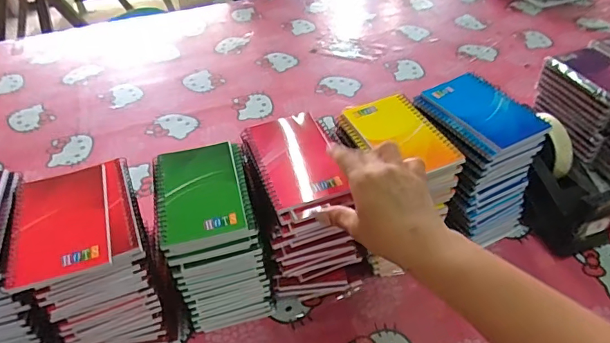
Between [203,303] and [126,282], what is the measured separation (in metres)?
0.088

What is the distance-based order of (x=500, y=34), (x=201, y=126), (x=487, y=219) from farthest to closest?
(x=500, y=34) → (x=201, y=126) → (x=487, y=219)

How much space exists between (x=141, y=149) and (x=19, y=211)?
0.321 meters

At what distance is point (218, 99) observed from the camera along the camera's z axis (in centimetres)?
85.2

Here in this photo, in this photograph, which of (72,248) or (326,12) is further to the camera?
(326,12)

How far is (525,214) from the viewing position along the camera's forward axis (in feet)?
1.975

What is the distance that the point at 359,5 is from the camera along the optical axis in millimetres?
1166

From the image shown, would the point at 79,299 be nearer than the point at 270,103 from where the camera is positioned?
Yes

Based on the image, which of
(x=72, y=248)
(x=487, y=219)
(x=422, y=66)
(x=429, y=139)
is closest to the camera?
(x=72, y=248)

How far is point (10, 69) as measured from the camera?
0.960 metres

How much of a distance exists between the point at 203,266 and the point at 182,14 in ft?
2.904

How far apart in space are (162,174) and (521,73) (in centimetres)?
72.4

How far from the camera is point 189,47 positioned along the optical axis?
3.303ft

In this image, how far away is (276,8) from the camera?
1.149m

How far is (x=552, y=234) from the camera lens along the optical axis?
0.573m

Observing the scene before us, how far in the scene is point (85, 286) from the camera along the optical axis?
41.1 cm

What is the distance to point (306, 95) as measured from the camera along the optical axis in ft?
2.810

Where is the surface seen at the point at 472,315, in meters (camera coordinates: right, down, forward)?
(0.119, 0.103, 0.322)

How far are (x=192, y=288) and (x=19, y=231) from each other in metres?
0.167

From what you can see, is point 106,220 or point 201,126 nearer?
point 106,220

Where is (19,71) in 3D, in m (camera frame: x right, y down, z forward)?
(-0.603, -0.211, 0.954)

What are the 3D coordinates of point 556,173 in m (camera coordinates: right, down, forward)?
(0.319, 0.003, 0.573)

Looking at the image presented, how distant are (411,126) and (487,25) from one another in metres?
0.678
